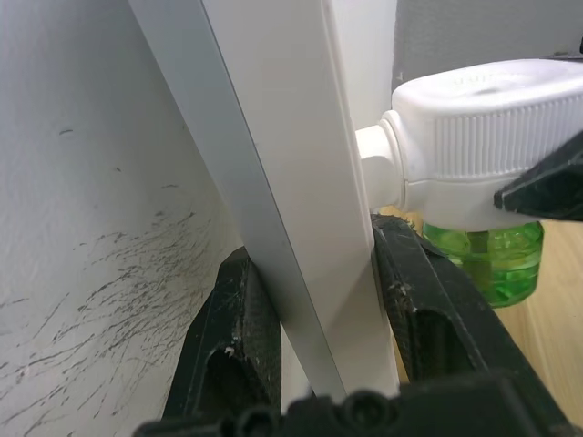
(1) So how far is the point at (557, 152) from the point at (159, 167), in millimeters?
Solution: Roughly 100 millimeters.
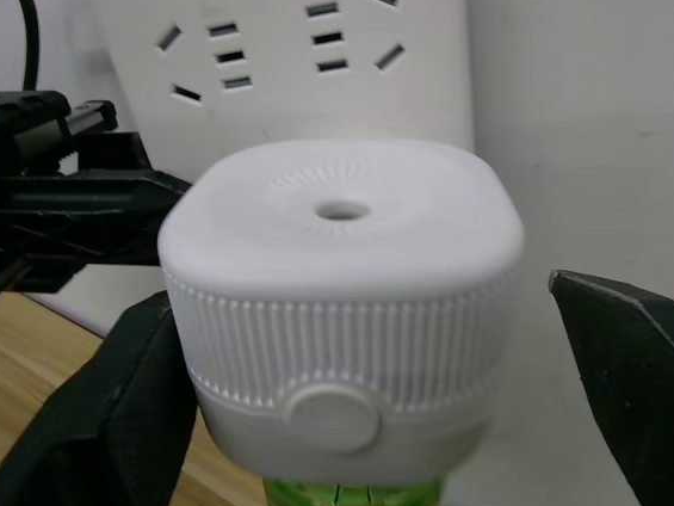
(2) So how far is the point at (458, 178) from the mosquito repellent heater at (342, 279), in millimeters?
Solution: Roughly 34 millimeters.
